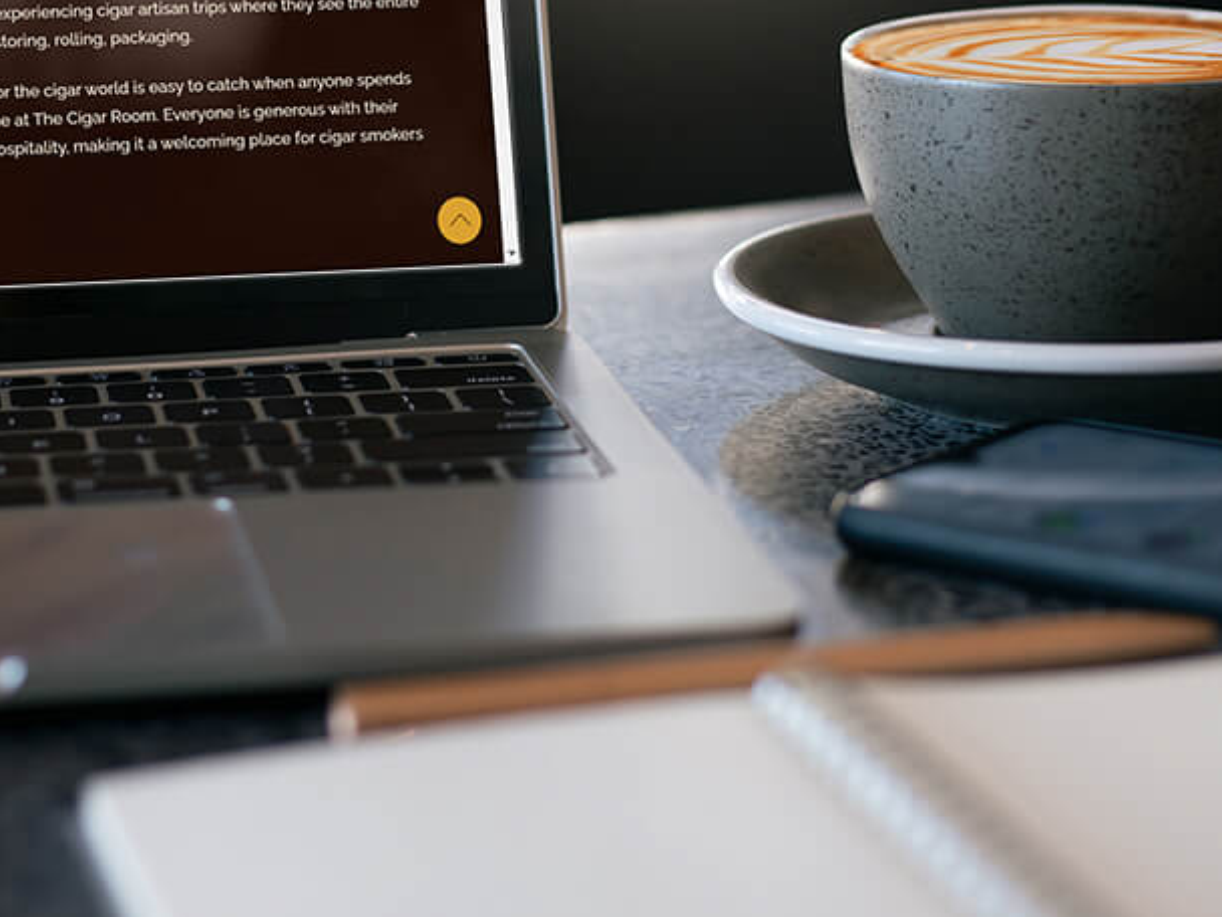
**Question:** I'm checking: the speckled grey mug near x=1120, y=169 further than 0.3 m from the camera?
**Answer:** yes

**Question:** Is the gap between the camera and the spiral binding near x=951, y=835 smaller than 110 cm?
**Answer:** yes

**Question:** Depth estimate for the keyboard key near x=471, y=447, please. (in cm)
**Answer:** Somewhere near 58.2 cm.

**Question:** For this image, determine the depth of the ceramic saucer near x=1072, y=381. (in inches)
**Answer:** It's roughly 23.0 in from the lens.

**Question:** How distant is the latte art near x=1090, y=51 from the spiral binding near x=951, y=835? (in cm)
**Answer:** Best guess: 24.5 cm.

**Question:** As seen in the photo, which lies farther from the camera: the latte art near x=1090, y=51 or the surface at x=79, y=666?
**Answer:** The latte art near x=1090, y=51 is further away.

